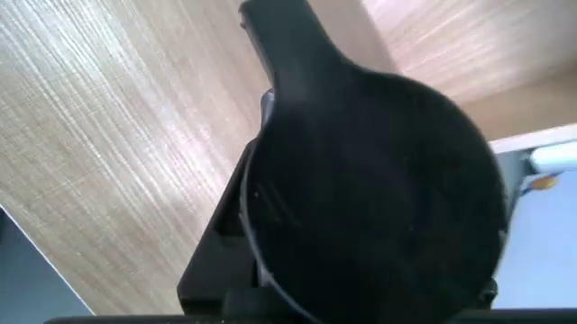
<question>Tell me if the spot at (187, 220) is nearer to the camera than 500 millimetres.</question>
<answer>yep</answer>
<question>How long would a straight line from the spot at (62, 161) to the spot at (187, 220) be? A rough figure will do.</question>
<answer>102 millimetres</answer>
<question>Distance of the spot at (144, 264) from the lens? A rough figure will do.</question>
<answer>229 millimetres</answer>
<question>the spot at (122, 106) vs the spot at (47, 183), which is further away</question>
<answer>the spot at (122, 106)</answer>
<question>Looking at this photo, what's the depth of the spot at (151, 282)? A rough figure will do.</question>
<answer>229 millimetres</answer>
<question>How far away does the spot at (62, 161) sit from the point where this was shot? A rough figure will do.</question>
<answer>214 millimetres</answer>
